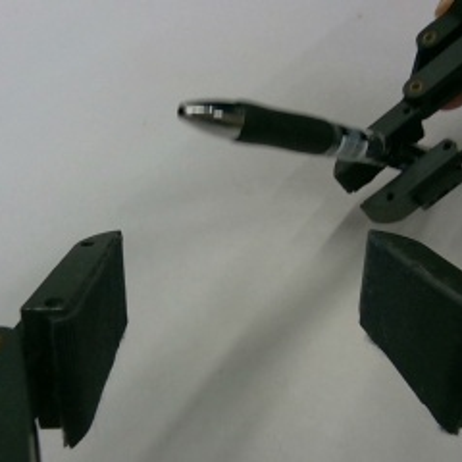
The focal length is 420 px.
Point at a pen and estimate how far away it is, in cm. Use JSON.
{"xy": [239, 120], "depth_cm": 12.8}
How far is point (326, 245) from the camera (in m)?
0.200
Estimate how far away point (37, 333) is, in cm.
6.9
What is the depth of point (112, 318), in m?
0.092
